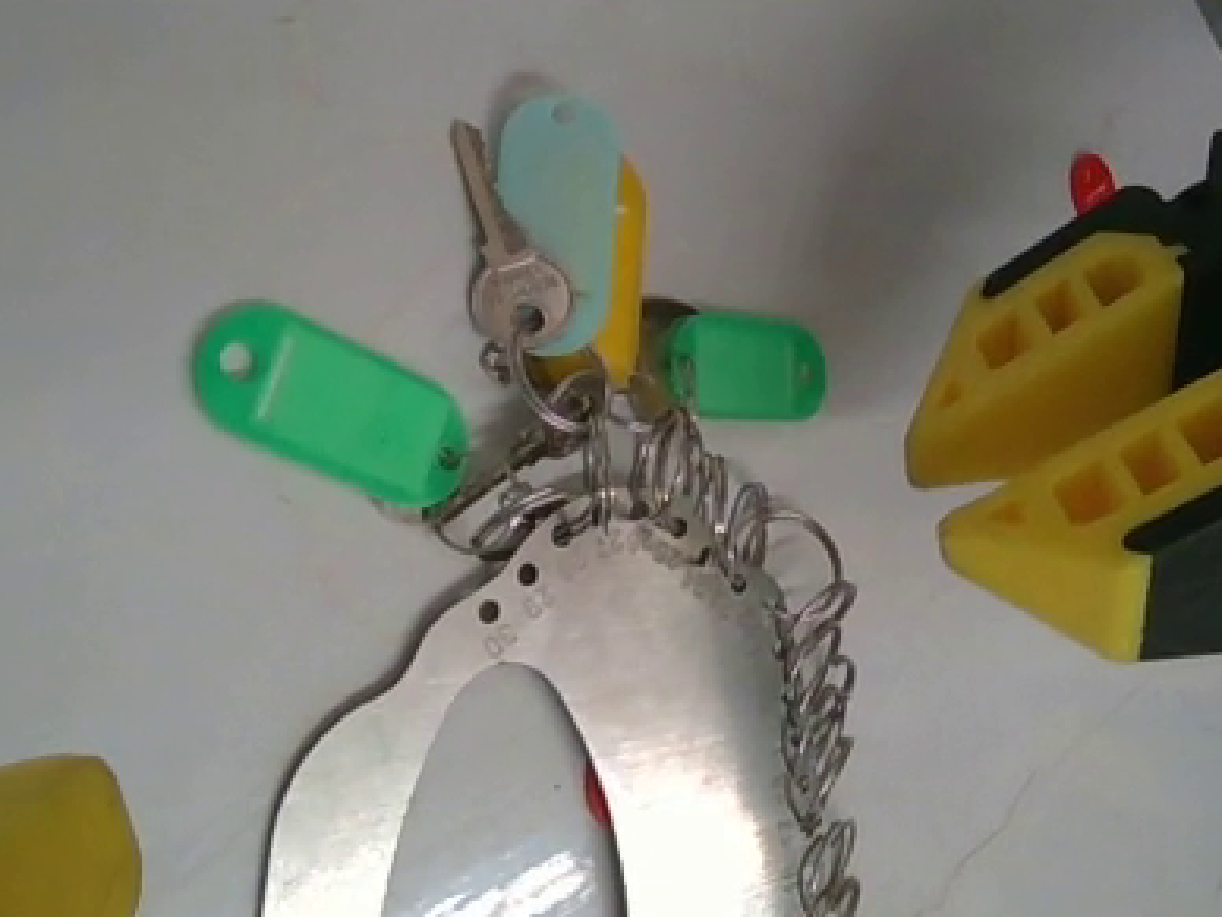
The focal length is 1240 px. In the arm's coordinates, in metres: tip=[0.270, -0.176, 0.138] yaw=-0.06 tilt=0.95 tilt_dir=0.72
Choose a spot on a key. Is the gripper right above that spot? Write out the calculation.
Key: at (518, 285)
Where the gripper would land: (157, 692)
Error right in the image ≈ 0.055 m
Error up in the image ≈ 0.067 m
Image right, in the arm's axes = (cos(yaw), sin(yaw)) = (cos(-0.06), sin(-0.06)) = (0.998, -0.060)
Image up, in the arm's axes = (-sin(yaw), cos(yaw)) = (0.060, 0.998)
Move = error right × image right + error up × image up = 0.055 × (0.998, -0.060) + 0.067 × (0.060, 0.998) = (0.059, 0.064) m
Target = tip + move = (0.270, -0.176) + (0.059, 0.064) = (0.329, -0.112) m
Length of the move = √(0.059² + 0.064²) = 0.087 m
Lined up (within 0.02 m)? 0.087 ≥ 0.02, so no
